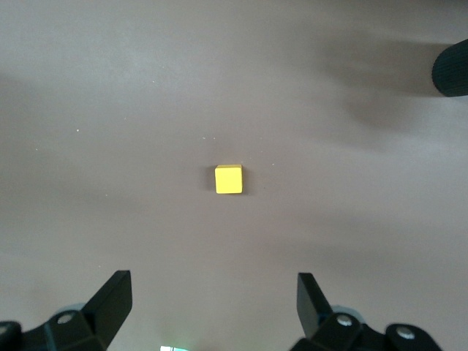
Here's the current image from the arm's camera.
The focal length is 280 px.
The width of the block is 5.5 centimetres.
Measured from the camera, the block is 54.3 centimetres away.
